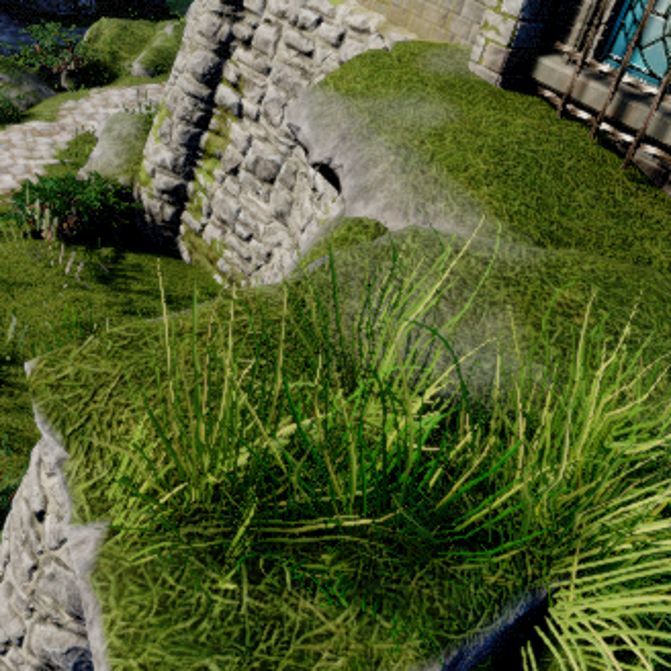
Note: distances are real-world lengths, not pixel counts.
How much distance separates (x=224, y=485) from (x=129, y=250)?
931 centimetres

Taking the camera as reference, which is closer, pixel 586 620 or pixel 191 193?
pixel 586 620

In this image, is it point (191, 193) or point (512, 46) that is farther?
point (191, 193)

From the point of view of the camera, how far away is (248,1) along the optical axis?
926cm

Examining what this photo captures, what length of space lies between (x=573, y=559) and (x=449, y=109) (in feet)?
14.8

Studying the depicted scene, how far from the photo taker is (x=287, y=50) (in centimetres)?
881

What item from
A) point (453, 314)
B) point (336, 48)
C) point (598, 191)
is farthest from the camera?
point (336, 48)

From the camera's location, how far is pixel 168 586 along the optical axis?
79.8 inches

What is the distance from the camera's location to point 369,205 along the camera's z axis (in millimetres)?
4982

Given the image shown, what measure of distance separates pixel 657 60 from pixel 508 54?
4.26 feet

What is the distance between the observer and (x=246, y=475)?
2219mm

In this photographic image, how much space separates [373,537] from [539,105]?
5.37 meters

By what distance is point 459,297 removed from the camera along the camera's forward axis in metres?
3.68

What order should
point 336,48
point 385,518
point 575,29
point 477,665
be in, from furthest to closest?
point 336,48
point 575,29
point 477,665
point 385,518

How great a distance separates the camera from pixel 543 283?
391 centimetres

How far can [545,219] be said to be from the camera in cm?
495

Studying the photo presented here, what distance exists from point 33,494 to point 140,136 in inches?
387

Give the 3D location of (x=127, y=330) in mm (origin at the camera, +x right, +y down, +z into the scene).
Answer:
(-911, -20, 2833)

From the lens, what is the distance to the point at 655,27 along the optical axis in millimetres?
5722

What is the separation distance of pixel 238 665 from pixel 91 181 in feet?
35.6

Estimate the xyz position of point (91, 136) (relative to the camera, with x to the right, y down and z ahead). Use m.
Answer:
(-5.86, -4.74, 15.59)

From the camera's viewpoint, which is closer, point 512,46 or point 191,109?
point 512,46

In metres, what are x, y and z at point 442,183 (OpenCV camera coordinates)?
(0.79, -1.12, 4.93)
